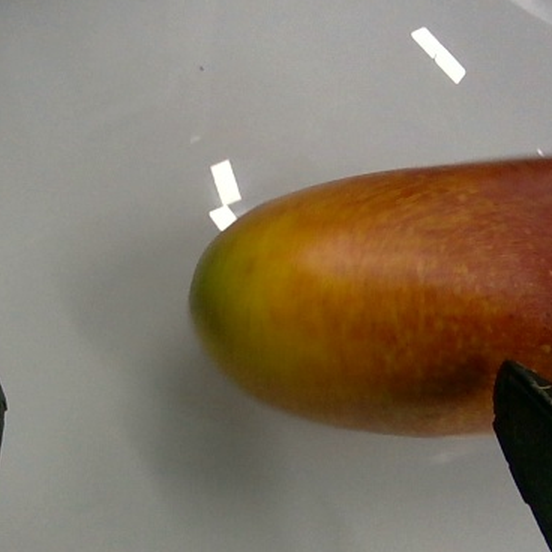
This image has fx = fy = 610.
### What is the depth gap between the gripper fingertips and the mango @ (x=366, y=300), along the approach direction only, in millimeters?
Ignoring sideways offset, the mango @ (x=366, y=300) is ahead of the fingertips along the gripper's axis by 14 millimeters.

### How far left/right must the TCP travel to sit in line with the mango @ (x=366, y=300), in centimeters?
The horizontal offset in the image from the tool tip to the mango @ (x=366, y=300) is 2 centimeters right.

